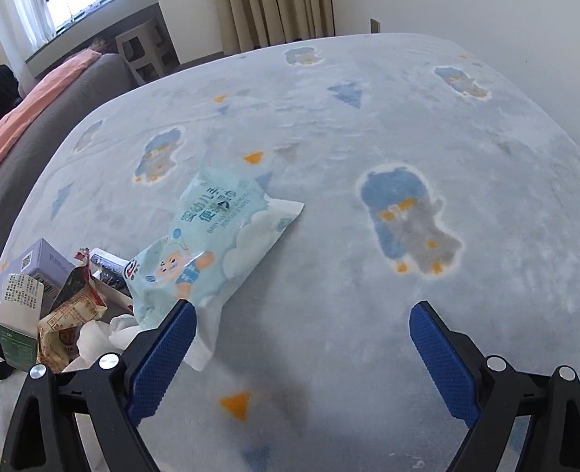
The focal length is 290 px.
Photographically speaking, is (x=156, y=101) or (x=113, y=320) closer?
(x=113, y=320)

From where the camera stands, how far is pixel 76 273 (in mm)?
129

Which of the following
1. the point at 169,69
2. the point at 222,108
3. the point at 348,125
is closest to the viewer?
the point at 348,125

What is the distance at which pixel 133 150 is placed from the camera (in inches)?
10.66

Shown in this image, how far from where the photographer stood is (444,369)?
0.250 feet

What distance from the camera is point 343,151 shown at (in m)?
0.206

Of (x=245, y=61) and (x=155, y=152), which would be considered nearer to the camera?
(x=155, y=152)

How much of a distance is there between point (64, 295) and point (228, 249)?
0.337 feet

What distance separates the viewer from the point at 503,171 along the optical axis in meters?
0.169

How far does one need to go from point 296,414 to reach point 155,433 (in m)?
0.078

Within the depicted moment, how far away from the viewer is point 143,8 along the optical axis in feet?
4.296

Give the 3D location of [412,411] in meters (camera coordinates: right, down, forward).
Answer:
(0.054, 0.080, 0.102)

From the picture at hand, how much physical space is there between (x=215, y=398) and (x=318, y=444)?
0.179ft

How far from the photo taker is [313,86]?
0.908ft

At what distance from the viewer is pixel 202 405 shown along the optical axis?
120mm

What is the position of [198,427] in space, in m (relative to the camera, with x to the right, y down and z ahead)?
(-0.047, 0.095, 0.113)

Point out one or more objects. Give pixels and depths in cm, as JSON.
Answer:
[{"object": "light-blue baby wipes pack", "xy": [211, 240], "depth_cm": 14.3}, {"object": "blue cartoon-print blanket", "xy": [396, 147], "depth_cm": 20.0}]

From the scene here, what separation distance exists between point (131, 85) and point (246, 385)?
3.768ft
